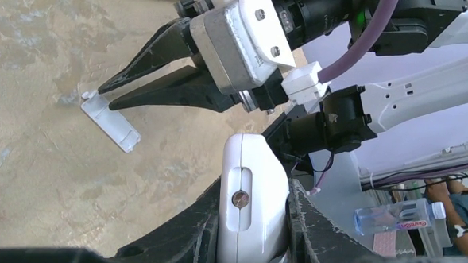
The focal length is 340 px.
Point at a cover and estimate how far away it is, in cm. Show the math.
Location: (113, 121)
Opposite edges: (83, 93), (134, 144)
Apparent span = √((134 − 83)² + (144 − 93)²) = 72 px
Actual span ≈ 6.1 cm
Depth = focal length × actual span ÷ apparent span = 340 × 6.1 ÷ 72 = 28.8 cm
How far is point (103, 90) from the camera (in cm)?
27.0
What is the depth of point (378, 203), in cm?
91.5
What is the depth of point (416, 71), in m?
0.75
